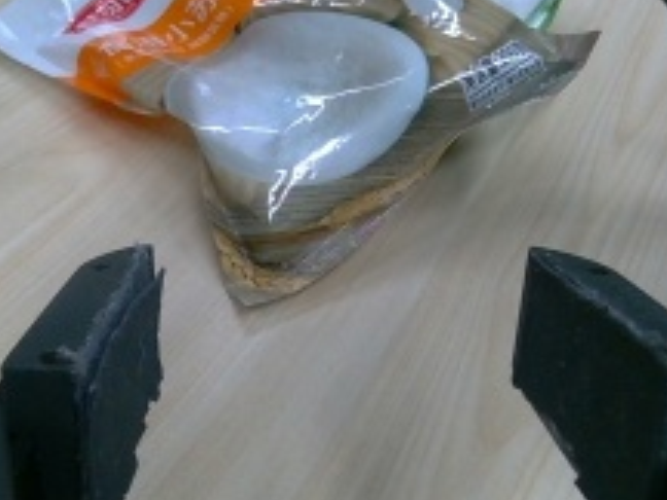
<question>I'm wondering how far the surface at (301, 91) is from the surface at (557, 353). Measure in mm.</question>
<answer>149 millimetres</answer>
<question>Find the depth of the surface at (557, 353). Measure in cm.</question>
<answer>9.7 centimetres</answer>
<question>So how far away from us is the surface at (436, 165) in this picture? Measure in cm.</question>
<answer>26.2 centimetres</answer>
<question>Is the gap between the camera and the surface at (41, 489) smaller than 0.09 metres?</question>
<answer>yes</answer>
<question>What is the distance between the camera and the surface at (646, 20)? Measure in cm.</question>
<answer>35.8 centimetres</answer>
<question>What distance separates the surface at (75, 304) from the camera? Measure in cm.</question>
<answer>8.0 centimetres</answer>
